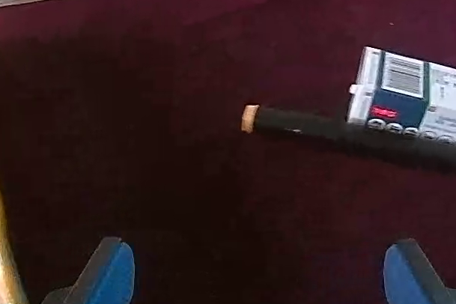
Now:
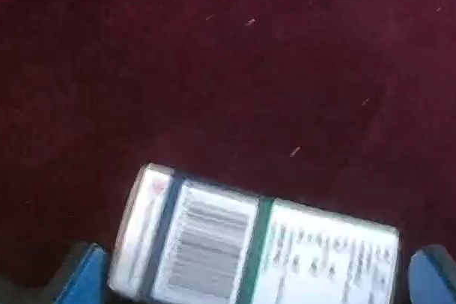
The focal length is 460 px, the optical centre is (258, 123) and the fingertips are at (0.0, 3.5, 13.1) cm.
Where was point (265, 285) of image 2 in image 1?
[435, 89]
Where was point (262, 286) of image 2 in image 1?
[433, 90]
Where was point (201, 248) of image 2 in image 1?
[401, 73]
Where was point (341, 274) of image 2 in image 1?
out of view
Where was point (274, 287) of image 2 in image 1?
[439, 90]
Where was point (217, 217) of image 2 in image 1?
[406, 64]
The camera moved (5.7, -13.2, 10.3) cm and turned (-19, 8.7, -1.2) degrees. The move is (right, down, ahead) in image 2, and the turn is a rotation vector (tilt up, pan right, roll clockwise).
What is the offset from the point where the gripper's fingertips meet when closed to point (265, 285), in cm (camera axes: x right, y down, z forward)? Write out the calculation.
Same point in image 1: (435, 89)
Lens distortion: noticeable, but triangulation still works here
Corrected for the turn = (435, 89) rotated by (19, -8.7, 1.2) degrees = (371, -66)
Parallax in y = -66 - 285 = -351 px
Pixels from centre = -66 - 123 = -189 px
Depth = (focal length × move down - pixels from centre × move ahead) / parallax = (460 × (-13.2) - (-189) × 10.3) / (-351) = (-6072 - (-1946.7)) / (-351) = -4125.3 / (-351) = 11.8 cm
Right of the camera ≈ 0.2 cm
Down from the camera ≈ 4.3 cm
From the fingertips = (right, down, depth) - fingertips = (0.2, 4.3, 11.8) - (0.0, 3.5, 13.1) = (0.2, 0.8, -1.3) cm
Between the fingers? yes
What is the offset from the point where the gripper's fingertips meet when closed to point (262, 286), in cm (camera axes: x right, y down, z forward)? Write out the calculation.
Same point in image 1: (433, 90)
Lens distortion: noticeable, but triangulation still works here
Corrected for the turn = (433, 90) rotated by (19, -8.7, 1.2) degrees = (369, -65)
Parallax in y = -65 - 286 = -351 px
Pixels from centre = -65 - 123 = -188 px
Depth = (focal length × move down - pixels from centre × move ahead) / parallax = (460 × (-13.2) - (-188) × 10.3) / (-351) = (-6072 - (-1936.4)) / (-351) = -4135.6 / (-351) = 11.8 cm
Right of the camera ≈ 0.1 cm
Down from the camera ≈ 4.4 cm
From the fingertips = (right, down, depth) - fingertips = (0.1, 4.4, 11.8) - (0.0, 3.5, 13.1) = (0.1, 0.9, -1.3) cm
Between the fingers? yes
